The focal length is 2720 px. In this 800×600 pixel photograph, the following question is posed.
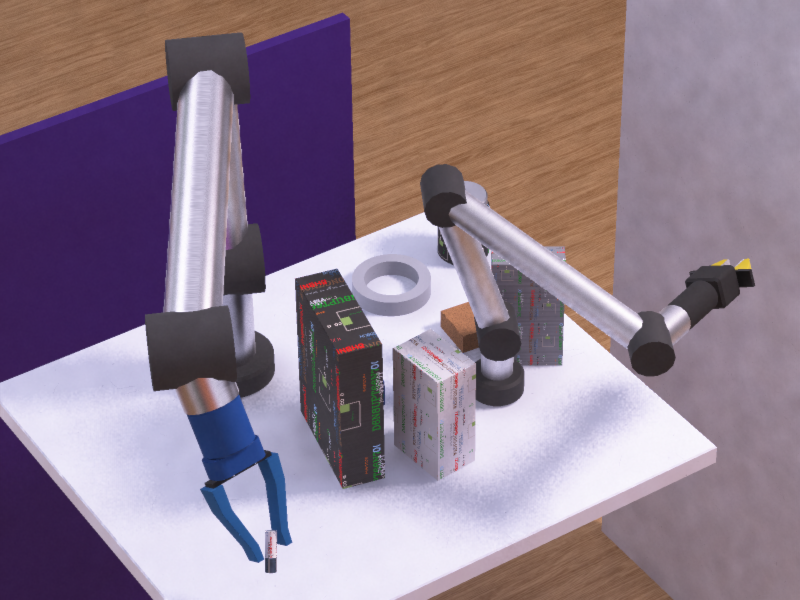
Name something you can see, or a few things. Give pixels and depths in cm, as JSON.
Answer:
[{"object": "battery", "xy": [270, 551], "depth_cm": 324.6}, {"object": "box", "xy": [340, 378], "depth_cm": 335.0}]

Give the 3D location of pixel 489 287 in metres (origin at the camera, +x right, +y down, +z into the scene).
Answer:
(0.114, -0.016, 3.483)

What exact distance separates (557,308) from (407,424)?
0.892 feet

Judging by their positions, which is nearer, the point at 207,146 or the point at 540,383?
the point at 207,146

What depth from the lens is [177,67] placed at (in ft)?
11.11

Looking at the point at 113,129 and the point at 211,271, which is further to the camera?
the point at 113,129

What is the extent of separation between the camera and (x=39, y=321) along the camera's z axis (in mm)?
3971

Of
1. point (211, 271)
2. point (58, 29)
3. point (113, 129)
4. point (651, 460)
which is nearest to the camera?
point (211, 271)

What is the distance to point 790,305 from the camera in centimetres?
386.8

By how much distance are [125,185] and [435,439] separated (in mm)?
743

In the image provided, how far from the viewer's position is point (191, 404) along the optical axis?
3.17m

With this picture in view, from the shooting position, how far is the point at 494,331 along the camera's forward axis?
351.1 cm

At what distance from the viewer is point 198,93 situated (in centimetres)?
336.9

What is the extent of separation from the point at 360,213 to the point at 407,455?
184.4 centimetres

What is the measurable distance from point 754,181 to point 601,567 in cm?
94.3

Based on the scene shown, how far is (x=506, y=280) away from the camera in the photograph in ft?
11.69

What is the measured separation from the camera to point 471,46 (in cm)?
577.7

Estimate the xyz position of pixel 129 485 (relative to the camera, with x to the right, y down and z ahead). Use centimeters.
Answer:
(-34.5, 23.7, 347.4)
